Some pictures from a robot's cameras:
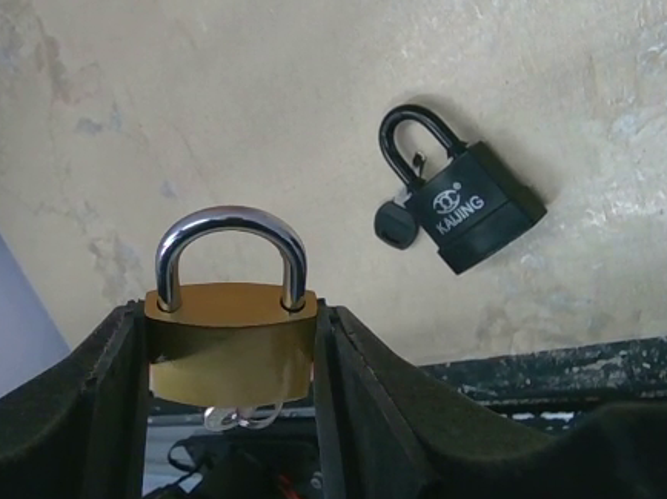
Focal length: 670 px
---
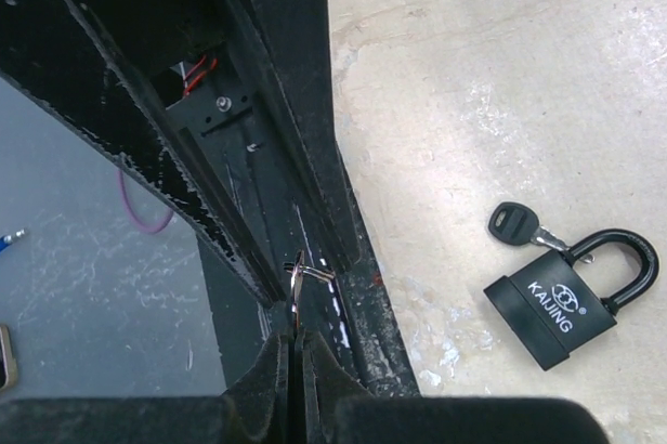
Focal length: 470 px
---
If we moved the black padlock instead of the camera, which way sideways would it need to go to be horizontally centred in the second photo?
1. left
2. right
1
